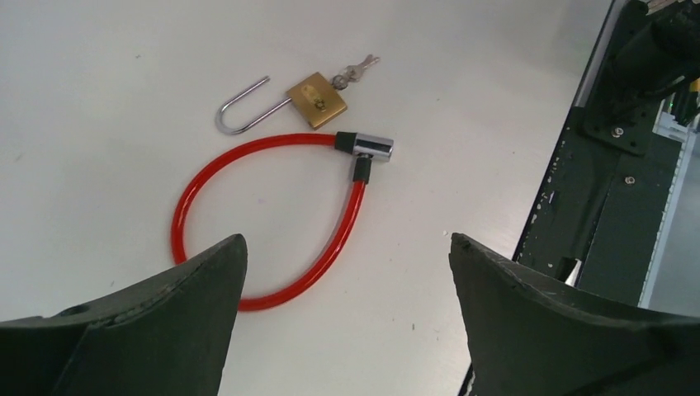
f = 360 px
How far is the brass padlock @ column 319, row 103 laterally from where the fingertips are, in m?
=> 0.033 left
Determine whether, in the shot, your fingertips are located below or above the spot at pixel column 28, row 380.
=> above
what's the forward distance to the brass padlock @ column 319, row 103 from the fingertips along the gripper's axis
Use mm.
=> 248
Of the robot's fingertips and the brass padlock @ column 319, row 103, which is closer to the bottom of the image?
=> the robot's fingertips
